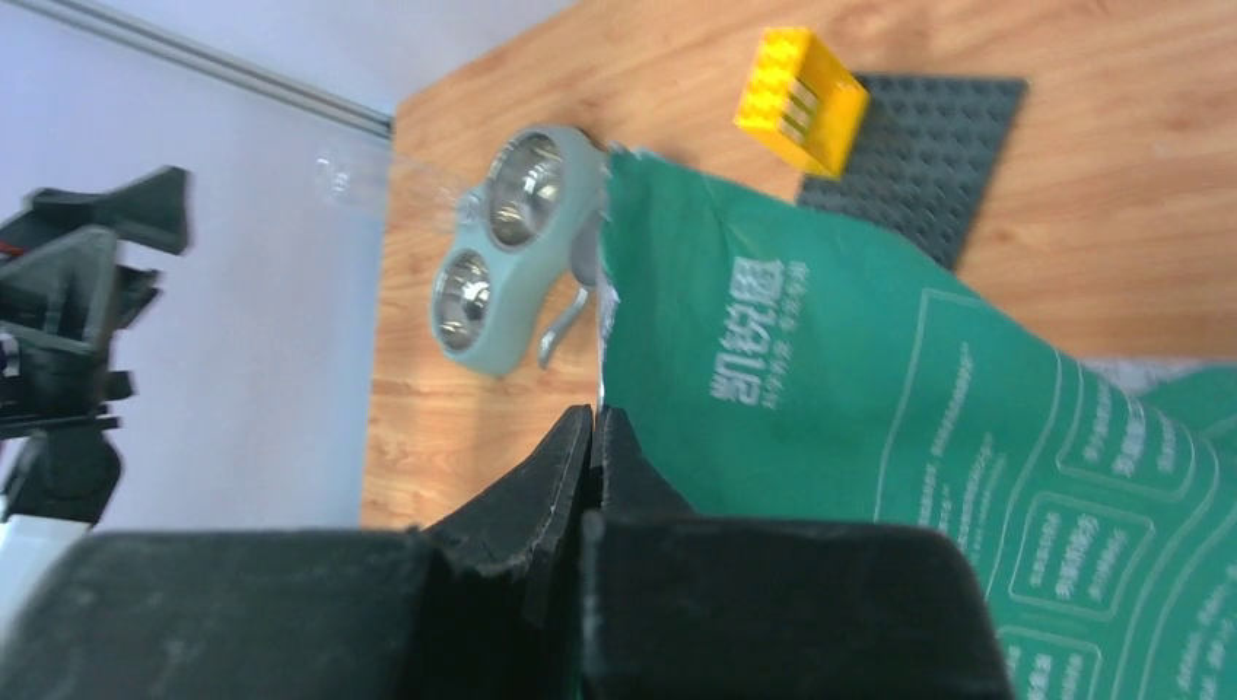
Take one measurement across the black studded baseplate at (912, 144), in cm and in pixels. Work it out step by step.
Physical size ≈ 9.6 cm
Edge pixels: (862, 124), (989, 175)
Apparent size = sqrt((989 - 862)^2 + (175 - 124)^2) = 137 px
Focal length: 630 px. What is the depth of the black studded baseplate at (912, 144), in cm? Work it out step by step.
Distance = focal length * physical size / apparent size = 630 * 9.6 / 137 = 44.1 cm
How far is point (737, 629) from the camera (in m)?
0.031
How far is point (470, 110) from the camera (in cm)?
84.0
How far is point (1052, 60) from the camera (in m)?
0.383
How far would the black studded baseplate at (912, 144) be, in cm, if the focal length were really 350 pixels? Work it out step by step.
Distance = focal length * physical size / apparent size = 350 * 9.6 / 137 = 24.5 cm
